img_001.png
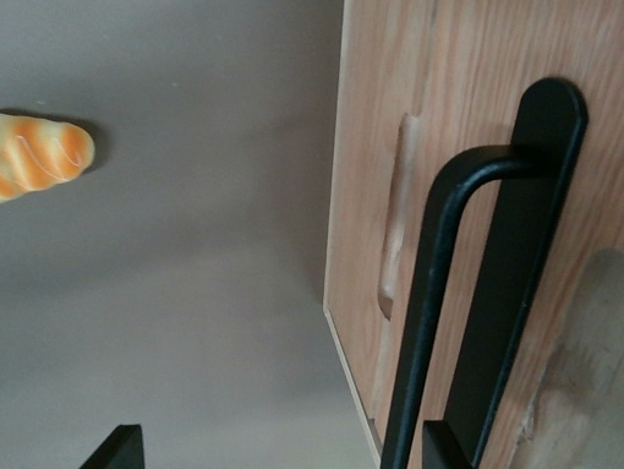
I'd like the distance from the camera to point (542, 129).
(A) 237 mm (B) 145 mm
B

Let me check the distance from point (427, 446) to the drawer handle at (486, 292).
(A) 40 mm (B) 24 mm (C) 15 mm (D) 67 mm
D

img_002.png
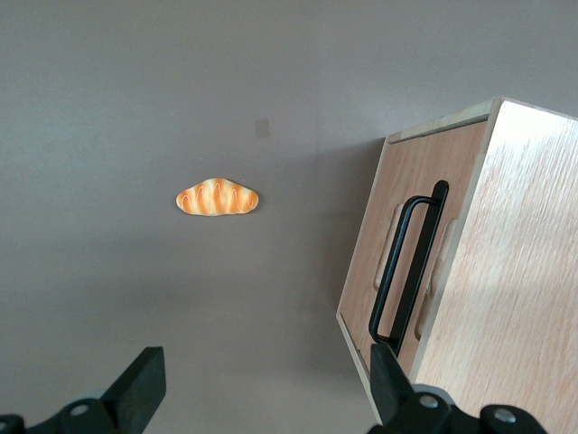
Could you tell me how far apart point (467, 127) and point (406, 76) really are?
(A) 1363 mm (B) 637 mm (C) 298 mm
C

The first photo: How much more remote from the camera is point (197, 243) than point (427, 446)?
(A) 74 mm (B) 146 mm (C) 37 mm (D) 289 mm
D

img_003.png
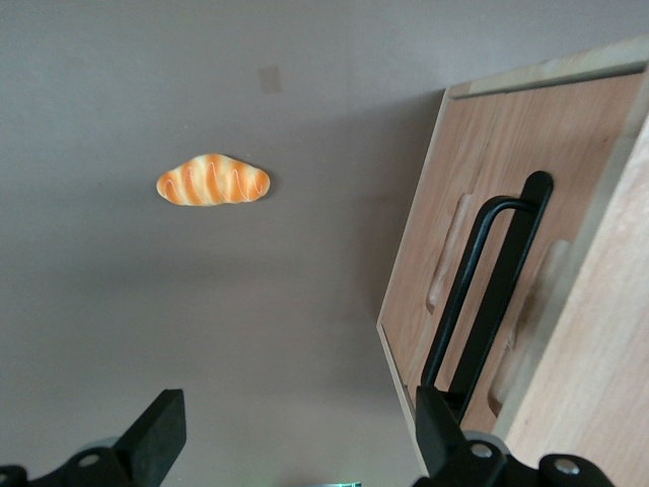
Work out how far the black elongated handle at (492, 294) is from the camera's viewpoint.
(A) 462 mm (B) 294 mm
B

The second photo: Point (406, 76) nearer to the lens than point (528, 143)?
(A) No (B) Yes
A

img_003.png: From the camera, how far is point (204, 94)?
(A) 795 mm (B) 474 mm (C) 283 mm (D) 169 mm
B

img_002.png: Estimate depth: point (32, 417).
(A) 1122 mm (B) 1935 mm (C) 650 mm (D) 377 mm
C

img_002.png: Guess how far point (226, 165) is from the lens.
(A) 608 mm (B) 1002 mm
A

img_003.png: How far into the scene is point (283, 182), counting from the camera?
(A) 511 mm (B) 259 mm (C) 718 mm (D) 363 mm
A

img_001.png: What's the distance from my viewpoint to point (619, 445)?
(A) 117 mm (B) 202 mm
A

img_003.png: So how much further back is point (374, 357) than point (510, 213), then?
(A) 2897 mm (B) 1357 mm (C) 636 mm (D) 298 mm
D

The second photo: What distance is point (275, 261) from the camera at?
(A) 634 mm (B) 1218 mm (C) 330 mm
A

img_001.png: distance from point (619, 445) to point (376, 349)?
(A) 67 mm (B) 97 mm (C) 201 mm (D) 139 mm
C

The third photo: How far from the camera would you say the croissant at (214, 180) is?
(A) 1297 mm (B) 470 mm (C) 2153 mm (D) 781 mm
B

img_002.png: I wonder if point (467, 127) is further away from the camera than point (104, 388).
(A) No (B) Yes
A

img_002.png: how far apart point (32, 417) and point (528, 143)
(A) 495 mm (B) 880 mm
B

